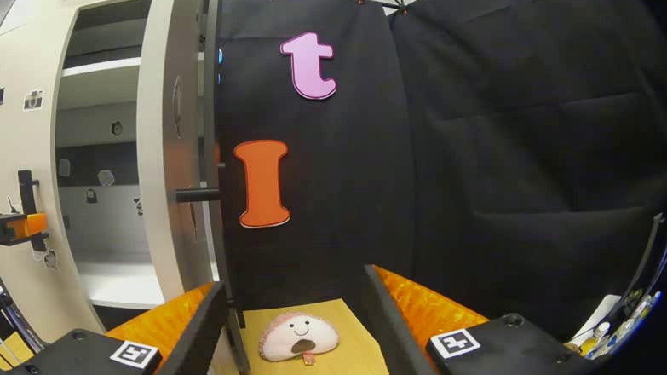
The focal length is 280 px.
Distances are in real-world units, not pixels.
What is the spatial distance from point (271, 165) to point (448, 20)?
0.463 metres

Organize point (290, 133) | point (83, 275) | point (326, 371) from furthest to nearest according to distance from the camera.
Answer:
point (290, 133), point (326, 371), point (83, 275)

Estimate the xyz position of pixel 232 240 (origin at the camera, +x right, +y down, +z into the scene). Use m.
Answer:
(-0.160, 0.101, 0.414)

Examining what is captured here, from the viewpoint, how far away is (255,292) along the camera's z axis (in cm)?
44.3

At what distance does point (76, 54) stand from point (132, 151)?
19.6cm

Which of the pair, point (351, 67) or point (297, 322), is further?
point (351, 67)

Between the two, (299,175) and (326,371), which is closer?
(326,371)

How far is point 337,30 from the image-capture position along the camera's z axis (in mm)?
454

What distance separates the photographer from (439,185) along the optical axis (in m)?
0.497

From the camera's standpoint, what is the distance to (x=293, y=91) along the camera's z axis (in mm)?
432

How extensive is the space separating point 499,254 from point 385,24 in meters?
0.561

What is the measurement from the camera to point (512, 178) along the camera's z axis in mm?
382

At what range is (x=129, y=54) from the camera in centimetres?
25.1

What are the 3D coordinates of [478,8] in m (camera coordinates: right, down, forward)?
(0.288, -0.350, 0.342)

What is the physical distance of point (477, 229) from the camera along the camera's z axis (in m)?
0.441

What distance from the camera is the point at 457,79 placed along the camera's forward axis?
0.425 metres

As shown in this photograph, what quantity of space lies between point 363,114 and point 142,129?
457 mm
